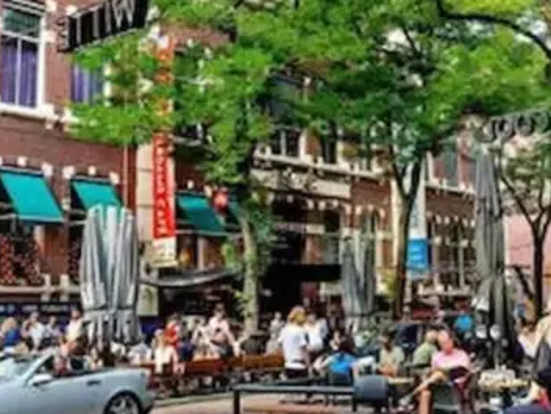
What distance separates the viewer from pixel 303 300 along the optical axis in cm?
2952

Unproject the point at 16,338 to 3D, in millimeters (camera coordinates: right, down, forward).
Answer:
(-5209, 2631, 19546)

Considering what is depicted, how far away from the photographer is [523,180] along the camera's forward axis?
33.0 m

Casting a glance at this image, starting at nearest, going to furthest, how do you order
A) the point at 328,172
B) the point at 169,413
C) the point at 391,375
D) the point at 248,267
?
1. the point at 391,375
2. the point at 169,413
3. the point at 248,267
4. the point at 328,172

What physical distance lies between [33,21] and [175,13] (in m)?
4.71

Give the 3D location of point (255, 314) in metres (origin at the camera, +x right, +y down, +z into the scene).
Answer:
(-0.48, 2.61, 23.20)

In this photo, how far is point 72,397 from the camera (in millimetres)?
13215

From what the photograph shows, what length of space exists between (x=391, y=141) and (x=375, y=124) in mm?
660

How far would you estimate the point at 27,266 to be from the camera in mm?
22751

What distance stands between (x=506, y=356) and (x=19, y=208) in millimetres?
12280

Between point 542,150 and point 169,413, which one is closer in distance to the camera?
point 169,413

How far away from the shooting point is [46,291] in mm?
22865

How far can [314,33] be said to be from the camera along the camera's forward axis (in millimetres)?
21311

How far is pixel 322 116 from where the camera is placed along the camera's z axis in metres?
23.9

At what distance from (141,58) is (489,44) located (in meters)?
8.72

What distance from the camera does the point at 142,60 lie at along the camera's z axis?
865 inches

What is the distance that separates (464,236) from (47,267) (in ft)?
68.1

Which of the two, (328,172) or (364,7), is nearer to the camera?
(364,7)

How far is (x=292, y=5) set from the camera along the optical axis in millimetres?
22394

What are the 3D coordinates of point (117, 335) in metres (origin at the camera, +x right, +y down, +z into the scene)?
(-2.91, 2.36, 17.87)

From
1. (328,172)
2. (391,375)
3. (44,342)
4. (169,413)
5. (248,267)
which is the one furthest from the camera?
(328,172)

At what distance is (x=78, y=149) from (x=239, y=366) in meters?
7.94

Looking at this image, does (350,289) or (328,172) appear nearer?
(350,289)
